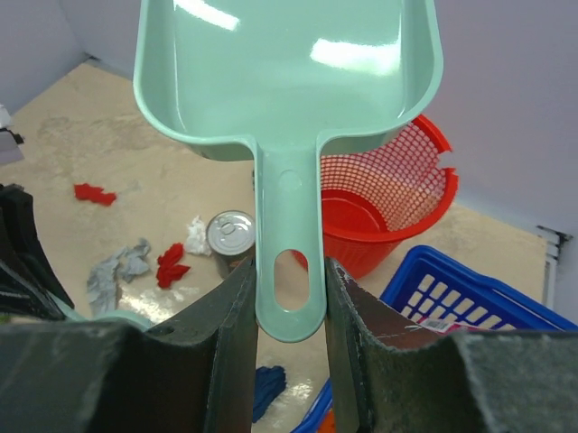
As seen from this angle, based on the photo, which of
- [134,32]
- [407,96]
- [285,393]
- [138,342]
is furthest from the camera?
[134,32]

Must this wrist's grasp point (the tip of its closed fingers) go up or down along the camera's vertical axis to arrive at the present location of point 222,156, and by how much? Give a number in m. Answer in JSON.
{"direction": "up", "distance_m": 0.049}

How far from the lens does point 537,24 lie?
43.7cm

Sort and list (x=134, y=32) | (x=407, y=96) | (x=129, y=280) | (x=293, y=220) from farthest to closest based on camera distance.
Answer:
(x=134, y=32) → (x=129, y=280) → (x=407, y=96) → (x=293, y=220)

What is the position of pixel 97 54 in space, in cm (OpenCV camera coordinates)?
(-49.4, -41.8, 87.6)

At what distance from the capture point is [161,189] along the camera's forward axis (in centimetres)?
67.7

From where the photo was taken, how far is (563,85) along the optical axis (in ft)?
1.558

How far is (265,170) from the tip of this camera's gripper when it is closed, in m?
0.042

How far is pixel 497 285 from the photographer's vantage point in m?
0.395

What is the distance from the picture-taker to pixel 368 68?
179mm

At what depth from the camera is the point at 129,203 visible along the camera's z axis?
2.155ft

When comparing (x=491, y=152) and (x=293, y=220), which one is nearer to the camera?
(x=293, y=220)

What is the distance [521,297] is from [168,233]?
1.761ft

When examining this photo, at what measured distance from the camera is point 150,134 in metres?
0.749

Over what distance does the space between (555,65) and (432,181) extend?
0.712 ft

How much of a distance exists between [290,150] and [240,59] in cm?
6.5

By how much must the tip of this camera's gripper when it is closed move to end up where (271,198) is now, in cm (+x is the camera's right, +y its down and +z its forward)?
(-0.9, -2.8, 0.1)

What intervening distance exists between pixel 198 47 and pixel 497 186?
62.7 centimetres

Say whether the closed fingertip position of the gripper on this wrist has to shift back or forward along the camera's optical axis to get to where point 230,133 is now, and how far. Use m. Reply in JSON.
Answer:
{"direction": "forward", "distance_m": 0.031}

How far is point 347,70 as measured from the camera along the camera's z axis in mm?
180

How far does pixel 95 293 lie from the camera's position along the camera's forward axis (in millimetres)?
559

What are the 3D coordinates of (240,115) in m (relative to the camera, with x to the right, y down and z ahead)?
(-0.028, -0.054, 0.182)

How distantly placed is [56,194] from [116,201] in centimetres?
11.5

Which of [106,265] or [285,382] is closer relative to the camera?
[285,382]

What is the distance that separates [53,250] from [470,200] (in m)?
0.766

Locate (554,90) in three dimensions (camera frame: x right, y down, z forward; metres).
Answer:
(0.356, -0.181, 0.484)

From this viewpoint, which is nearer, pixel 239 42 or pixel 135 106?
pixel 239 42
